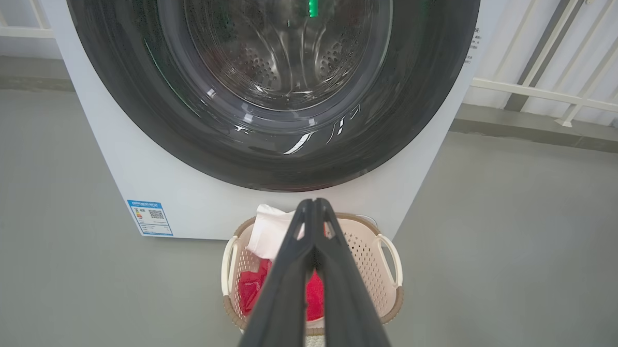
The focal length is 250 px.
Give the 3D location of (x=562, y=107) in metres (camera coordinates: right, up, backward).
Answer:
(1.502, 0.387, -1.367)

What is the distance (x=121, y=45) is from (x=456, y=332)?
0.759 metres

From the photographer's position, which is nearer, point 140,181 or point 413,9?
point 413,9

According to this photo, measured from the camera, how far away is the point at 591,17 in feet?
3.541

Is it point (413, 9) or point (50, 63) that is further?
point (50, 63)

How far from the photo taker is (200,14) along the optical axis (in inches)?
14.16

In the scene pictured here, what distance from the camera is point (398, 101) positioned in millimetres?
357

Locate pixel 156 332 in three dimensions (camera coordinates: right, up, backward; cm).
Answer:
(-28.1, -29.4, -46.4)

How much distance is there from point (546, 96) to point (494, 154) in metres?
0.655

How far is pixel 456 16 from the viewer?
277mm

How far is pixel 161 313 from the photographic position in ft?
1.611

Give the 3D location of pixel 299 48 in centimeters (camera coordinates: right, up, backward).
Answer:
(-1.4, 19.8, -38.8)

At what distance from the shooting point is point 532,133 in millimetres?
1239

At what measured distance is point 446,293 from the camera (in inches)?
22.37

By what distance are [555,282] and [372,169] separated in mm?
623

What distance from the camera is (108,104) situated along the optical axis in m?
0.384

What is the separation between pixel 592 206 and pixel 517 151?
0.365m

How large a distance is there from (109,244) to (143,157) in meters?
0.300

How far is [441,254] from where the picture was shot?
0.654m

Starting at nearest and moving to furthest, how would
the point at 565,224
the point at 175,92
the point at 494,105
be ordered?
the point at 175,92 → the point at 565,224 → the point at 494,105

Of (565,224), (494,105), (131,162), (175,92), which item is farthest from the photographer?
(494,105)

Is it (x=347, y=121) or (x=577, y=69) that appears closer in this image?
(x=347, y=121)

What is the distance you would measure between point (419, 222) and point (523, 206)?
42.9 centimetres
